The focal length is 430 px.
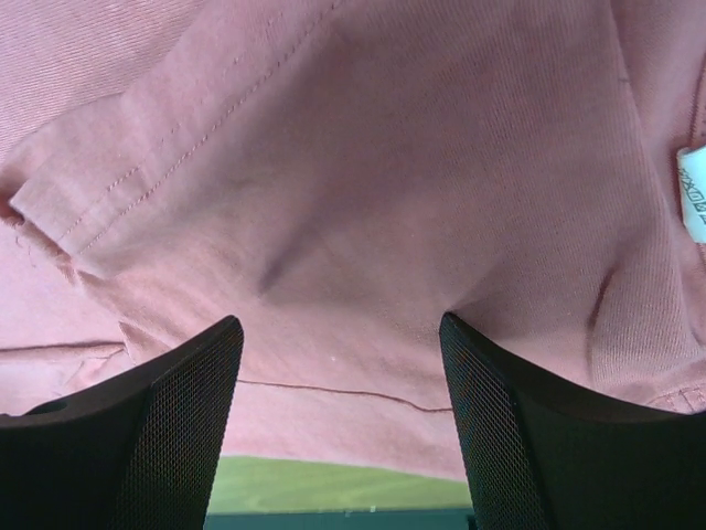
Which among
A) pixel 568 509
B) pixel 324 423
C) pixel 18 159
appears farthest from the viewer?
pixel 324 423

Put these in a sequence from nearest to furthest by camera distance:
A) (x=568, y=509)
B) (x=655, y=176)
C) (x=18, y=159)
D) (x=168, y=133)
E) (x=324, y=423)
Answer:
1. (x=568, y=509)
2. (x=655, y=176)
3. (x=168, y=133)
4. (x=18, y=159)
5. (x=324, y=423)

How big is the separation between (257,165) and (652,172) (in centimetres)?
9.9

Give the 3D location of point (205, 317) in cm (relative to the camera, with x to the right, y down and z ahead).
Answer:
(-6.1, 2.0, 17.6)

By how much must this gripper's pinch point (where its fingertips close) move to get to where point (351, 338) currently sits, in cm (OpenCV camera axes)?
(0.4, 0.7, 1.3)

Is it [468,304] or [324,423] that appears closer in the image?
[468,304]

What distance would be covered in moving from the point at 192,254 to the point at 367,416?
0.106 metres

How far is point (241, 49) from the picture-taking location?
102 millimetres

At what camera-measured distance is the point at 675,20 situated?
7.9 cm

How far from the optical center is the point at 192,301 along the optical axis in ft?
0.564

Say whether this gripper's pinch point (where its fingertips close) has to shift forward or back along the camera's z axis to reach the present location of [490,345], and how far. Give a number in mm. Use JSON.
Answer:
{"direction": "back", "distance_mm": 36}

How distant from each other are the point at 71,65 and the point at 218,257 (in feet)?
0.226

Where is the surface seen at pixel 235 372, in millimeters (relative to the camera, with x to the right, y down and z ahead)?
(-40, 35, 144)

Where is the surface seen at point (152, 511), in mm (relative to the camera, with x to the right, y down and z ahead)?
(-41, 49, 86)

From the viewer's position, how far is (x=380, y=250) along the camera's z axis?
0.132 m

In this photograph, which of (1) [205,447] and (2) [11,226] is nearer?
(1) [205,447]

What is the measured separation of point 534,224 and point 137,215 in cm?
12.4

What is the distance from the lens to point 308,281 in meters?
0.148

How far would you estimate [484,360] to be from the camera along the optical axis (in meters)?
0.102

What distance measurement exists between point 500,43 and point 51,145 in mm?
137

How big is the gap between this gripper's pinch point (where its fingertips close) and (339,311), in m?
0.006

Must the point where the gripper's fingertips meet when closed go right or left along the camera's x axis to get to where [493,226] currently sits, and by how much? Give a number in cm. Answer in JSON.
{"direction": "right", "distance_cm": 4.3}

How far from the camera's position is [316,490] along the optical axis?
11.96 inches

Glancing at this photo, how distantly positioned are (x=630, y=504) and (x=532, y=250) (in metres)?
0.076

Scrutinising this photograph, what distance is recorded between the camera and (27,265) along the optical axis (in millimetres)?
183

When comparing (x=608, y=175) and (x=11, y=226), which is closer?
(x=608, y=175)

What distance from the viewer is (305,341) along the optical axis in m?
0.170
